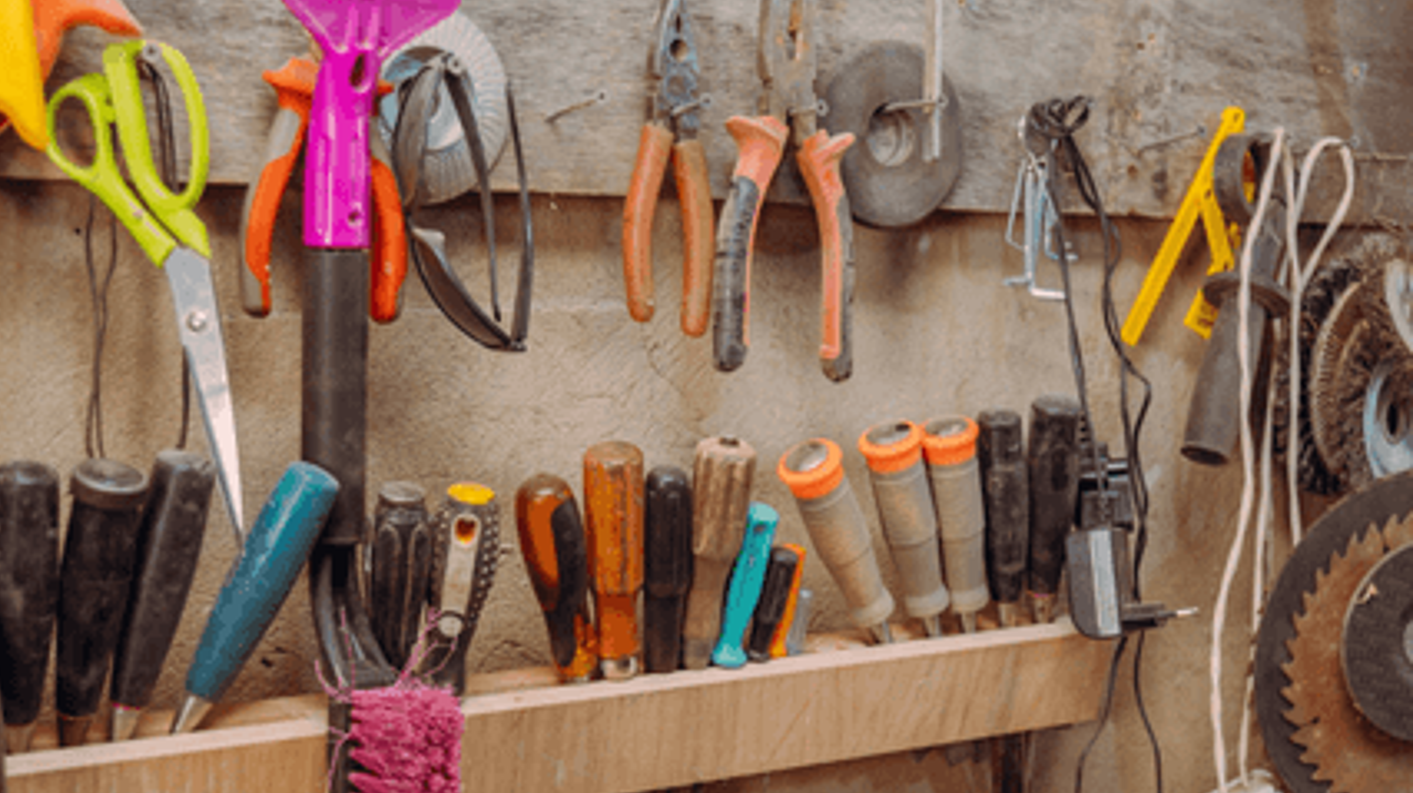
From the camera, how far is the screwdriver seen at (x=21, y=588)? Tell me briefly.
Answer: Close to 617 mm.
How far back from the lens is the pliers with orange handle seen at (x=757, y=177)? Tell me briefly.
Answer: The camera is 768 mm from the pliers with orange handle seen at (x=757, y=177).
Out of the screwdriver with blue handle seen at (x=257, y=585) and the surface at (x=857, y=718), which is closer in? Tell me briefly.
Answer: Looks like the screwdriver with blue handle seen at (x=257, y=585).
Which one is less deep in the scene, the surface at (x=1106, y=137) or the hanging tool seen at (x=164, y=223)? Tell me briefly.
Answer: The hanging tool seen at (x=164, y=223), by the look of it.
